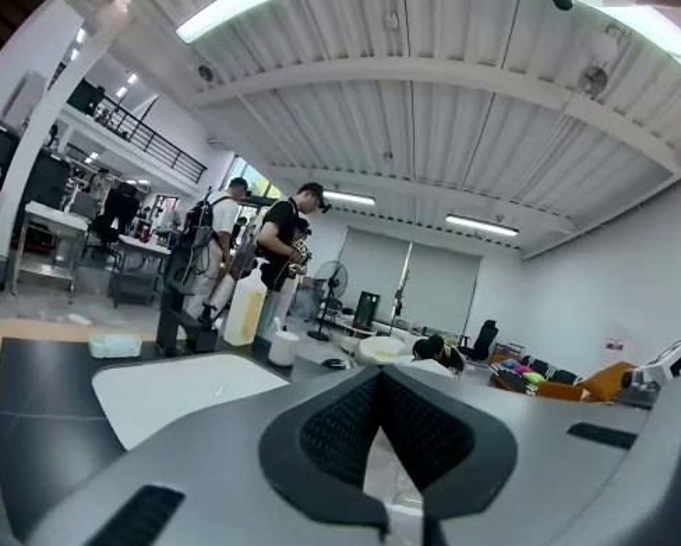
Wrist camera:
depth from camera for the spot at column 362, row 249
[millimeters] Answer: 5162 millimeters.
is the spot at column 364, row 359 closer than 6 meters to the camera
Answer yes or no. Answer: Yes.
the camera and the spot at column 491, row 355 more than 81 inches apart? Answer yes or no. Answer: Yes.
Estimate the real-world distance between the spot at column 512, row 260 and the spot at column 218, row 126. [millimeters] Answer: 6236 millimeters.
